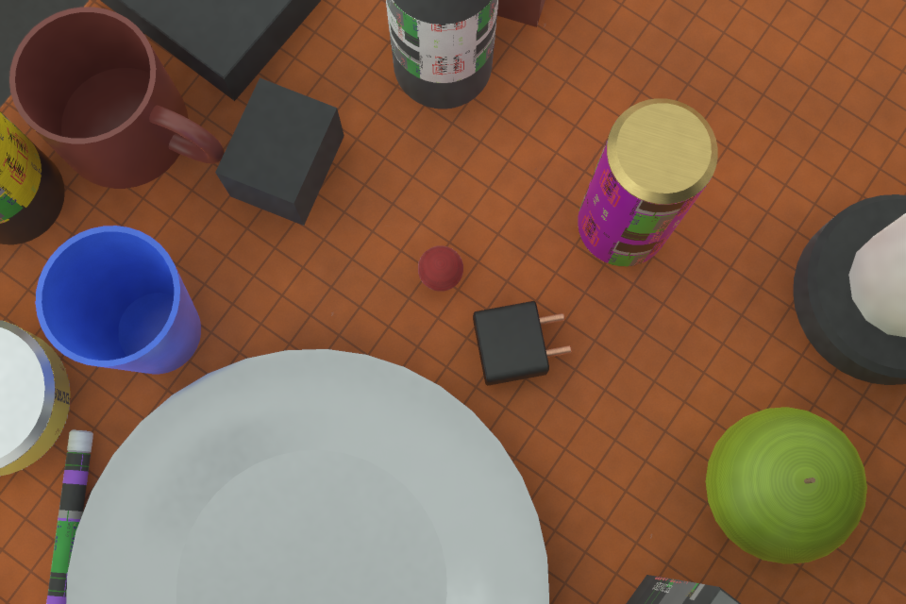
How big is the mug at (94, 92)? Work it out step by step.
Real size ≈ 10.7 cm
Endpoints: (43, 19), (155, 179)
Size in the image = √((155 - 43)² + (179 - 19)²) = 195 px
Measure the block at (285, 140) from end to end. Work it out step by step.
Real size ≈ 6.9 cm
Endpoints: (256, 205), (305, 96)
Size in the image = √((305 - 256)² + (205 - 96)²) = 120 px
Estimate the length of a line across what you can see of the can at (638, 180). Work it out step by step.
Real size ≈ 5.0 cm
Endpoints: (598, 164), (693, 202)
Size in the image = √((693 - 598)² + (202 - 164)²) = 102 px
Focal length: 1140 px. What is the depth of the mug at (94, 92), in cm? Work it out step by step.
Depth = focal length × real size / size in the image = 1140 × 10.7 / 195 = 62.6 cm
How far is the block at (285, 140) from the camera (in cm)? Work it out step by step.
Depth = focal length × real size / size in the image = 1140 × 6.9 / 120 = 65.5 cm
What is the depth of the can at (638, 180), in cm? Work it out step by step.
Depth = focal length × real size / size in the image = 1140 × 5.0 / 102 = 55.9 cm
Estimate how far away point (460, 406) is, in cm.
62.9
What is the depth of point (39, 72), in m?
0.637
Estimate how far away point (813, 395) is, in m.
0.653
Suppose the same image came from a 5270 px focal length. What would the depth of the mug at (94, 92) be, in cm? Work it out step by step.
Depth = focal length × real size / size in the image = 5270 × 10.7 / 195 = 289.2 cm
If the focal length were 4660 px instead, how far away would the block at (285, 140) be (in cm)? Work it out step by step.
Depth = focal length × real size / size in the image = 4660 × 6.9 / 120 = 267.9 cm
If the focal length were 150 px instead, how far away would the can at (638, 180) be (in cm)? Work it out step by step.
Depth = focal length × real size / size in the image = 150 × 5.0 / 102 = 7.4 cm
